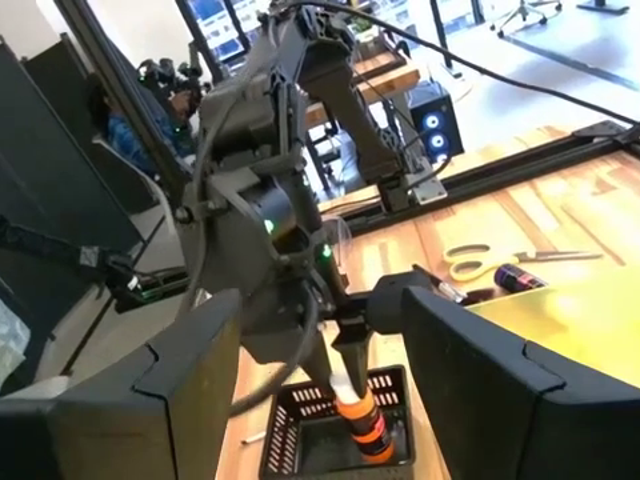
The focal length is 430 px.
Now determine: point (191, 212) or point (618, 94), which is farther from the camera? Use a full sentence.
In terms of distance to the camera, between point (191, 212) and point (618, 94) the larger belongs to point (618, 94).
Now determine: point (139, 188) or point (510, 366), which is farther from the camera? Use a full sentence.
In terms of distance to the camera, between point (139, 188) and point (510, 366) the larger belongs to point (139, 188).
Now determine: point (435, 151) or point (519, 108), which is farther from the camera? Use a full sentence.
In terms of distance to the camera, between point (435, 151) and point (519, 108) the larger belongs to point (519, 108).
Guess how far point (627, 364) is from the lens. I need it in centimetres. Tell me briefly.
The distance from the camera to point (627, 364) is 44 centimeters.
how far apart point (139, 188) and point (191, 212)
I need it in centimetres. Tell me briefly.
Between point (139, 188) and point (191, 212), the distance is 384 centimeters.
